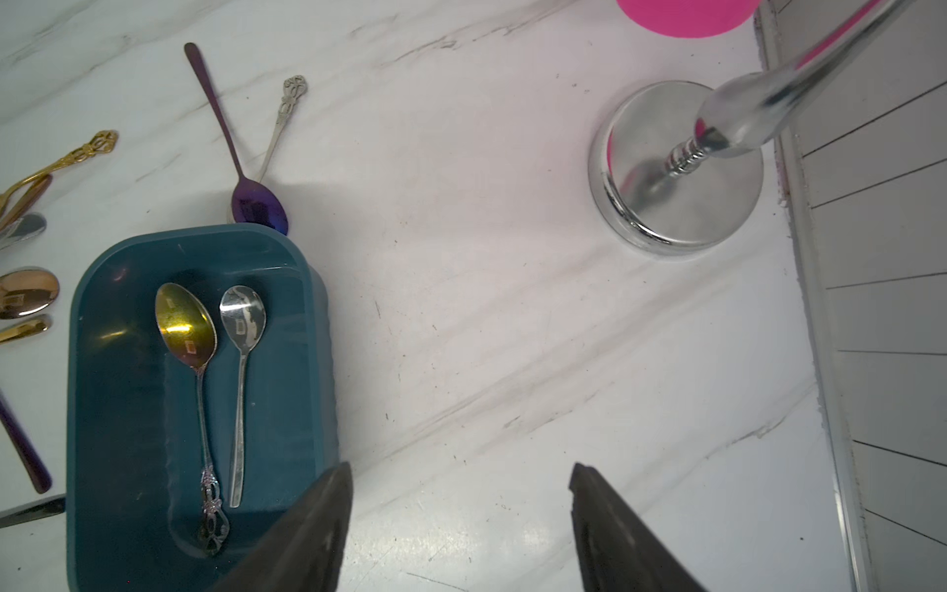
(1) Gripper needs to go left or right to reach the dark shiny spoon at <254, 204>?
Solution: left
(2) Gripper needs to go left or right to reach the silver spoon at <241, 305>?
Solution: left
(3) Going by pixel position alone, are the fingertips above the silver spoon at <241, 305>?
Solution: no
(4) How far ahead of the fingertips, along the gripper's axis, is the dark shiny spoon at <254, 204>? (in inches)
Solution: 8.8 in
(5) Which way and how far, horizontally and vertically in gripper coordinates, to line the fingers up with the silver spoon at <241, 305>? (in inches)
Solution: 7.1 in left / 1.5 in down
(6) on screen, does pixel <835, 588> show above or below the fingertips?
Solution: below
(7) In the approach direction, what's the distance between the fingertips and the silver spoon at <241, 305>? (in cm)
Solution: 17.5 cm
